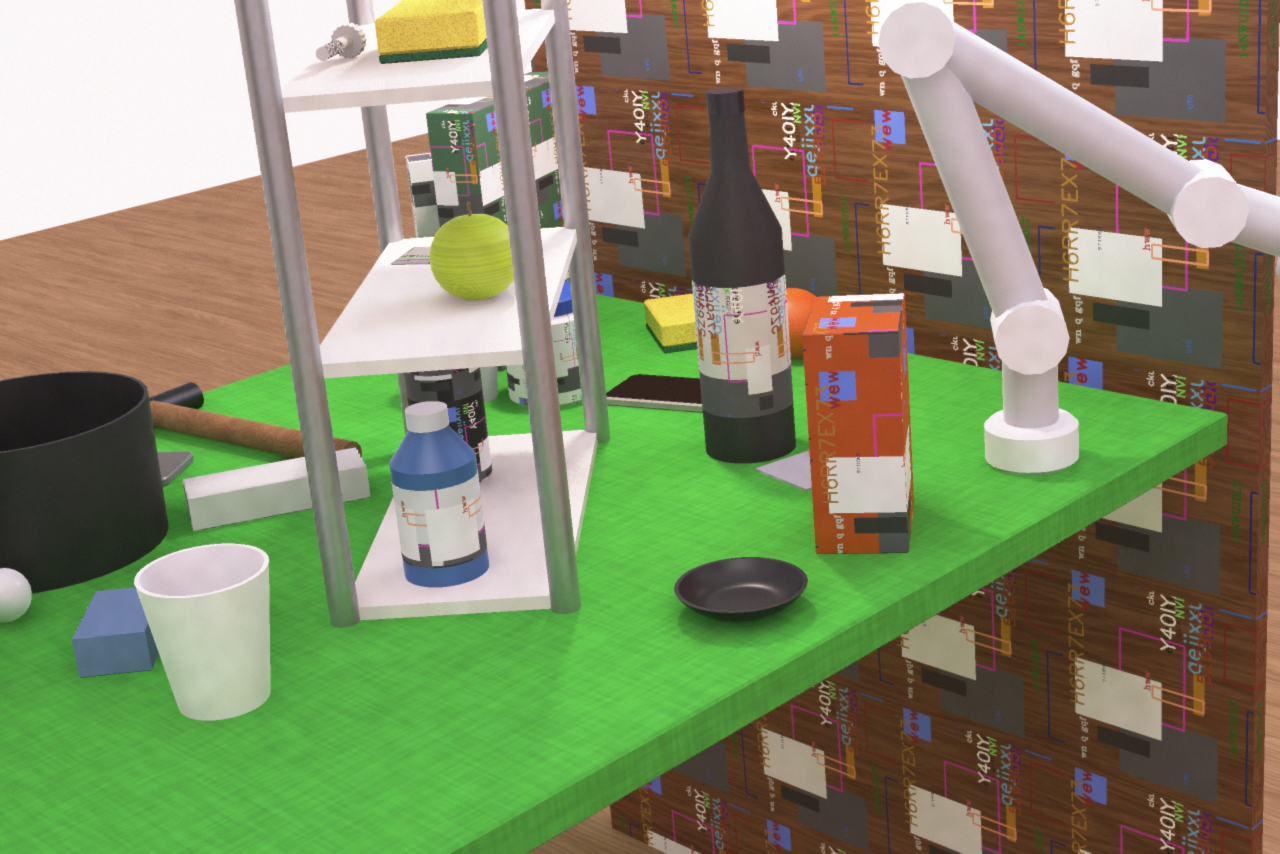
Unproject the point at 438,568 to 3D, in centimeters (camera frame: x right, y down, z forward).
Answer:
(-14.3, 10.1, 138.1)

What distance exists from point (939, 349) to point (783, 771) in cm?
59.3

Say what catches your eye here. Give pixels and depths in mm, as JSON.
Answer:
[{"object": "box", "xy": [114, 635], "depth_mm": 1311}, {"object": "bottle", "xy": [740, 300], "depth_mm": 1549}]

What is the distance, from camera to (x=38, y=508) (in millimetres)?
1448

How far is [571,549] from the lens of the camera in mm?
1337

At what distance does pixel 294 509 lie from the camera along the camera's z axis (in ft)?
5.183

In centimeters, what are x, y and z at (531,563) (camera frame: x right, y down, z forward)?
(-7.9, 9.9, 141.3)

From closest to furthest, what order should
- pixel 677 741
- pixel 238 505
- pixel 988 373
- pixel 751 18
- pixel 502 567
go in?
pixel 677 741 → pixel 502 567 → pixel 238 505 → pixel 988 373 → pixel 751 18

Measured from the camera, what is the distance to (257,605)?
48.44 inches

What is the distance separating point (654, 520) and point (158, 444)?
53.4 centimetres

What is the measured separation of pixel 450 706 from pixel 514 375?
1.910 ft

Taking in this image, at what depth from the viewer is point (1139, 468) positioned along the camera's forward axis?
1.524 m

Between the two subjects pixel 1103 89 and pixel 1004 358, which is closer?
pixel 1004 358

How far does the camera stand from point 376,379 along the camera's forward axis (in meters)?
1.905

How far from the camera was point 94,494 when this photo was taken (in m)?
1.469

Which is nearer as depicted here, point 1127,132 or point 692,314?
point 1127,132

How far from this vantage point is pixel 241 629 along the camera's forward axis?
4.015 ft

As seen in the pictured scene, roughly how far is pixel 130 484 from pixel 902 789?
0.949 meters
